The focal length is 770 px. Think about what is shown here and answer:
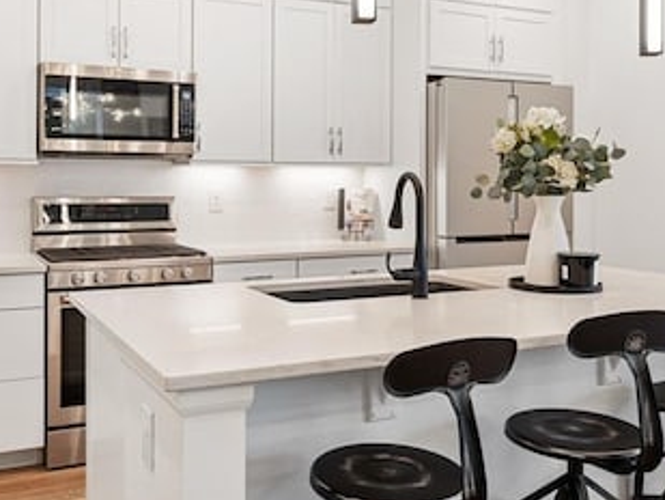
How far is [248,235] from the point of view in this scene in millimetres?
4452

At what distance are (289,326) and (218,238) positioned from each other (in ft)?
8.15

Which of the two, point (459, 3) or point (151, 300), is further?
point (459, 3)

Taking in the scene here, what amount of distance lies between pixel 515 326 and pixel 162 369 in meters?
0.95

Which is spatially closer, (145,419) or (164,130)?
(145,419)

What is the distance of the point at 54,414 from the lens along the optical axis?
3.44m

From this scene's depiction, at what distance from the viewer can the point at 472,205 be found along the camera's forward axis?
4328 mm

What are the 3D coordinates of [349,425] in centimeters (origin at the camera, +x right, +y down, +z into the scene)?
(4, 45, 205)

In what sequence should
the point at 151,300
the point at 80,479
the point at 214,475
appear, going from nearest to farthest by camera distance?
1. the point at 214,475
2. the point at 151,300
3. the point at 80,479

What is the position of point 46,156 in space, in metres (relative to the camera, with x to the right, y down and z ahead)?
(-1.37, -0.45, 3.59)

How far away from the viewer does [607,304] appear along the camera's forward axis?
2352mm

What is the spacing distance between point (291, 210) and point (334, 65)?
2.88 feet

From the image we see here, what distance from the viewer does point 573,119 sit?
15.8 feet

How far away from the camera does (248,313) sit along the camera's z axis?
2.10 meters

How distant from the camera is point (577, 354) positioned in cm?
195

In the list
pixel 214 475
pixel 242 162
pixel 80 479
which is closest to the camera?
pixel 214 475

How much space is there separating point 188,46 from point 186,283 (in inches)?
48.7

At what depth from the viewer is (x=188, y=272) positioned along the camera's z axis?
364 cm

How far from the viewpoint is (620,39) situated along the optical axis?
4581mm

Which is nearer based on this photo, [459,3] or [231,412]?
[231,412]

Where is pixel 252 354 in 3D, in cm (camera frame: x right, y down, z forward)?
(-17, 22, 165)

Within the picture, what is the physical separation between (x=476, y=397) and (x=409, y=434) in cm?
25

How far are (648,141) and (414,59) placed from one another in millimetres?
1390
